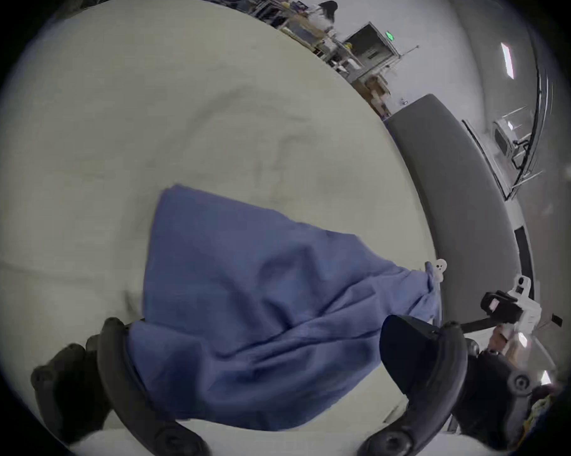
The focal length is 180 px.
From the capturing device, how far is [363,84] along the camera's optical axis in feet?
13.612

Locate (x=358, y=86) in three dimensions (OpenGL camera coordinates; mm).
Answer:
(2234, 4360, -4064)

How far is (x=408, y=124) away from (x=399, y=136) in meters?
0.125

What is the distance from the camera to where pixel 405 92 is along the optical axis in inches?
169.38

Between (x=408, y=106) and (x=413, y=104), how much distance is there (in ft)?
0.172

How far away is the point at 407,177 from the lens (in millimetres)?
755

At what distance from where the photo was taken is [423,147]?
2.749ft

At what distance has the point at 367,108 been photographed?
841 mm

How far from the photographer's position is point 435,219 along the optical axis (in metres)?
0.748

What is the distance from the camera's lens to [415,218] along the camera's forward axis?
550 mm

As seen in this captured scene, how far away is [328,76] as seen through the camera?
54.8cm

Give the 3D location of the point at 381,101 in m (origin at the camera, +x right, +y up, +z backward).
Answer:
(2.863, 3.809, -3.964)

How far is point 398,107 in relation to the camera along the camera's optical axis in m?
5.006

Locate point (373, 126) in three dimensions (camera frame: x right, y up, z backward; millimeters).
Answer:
(391, 455, -653)
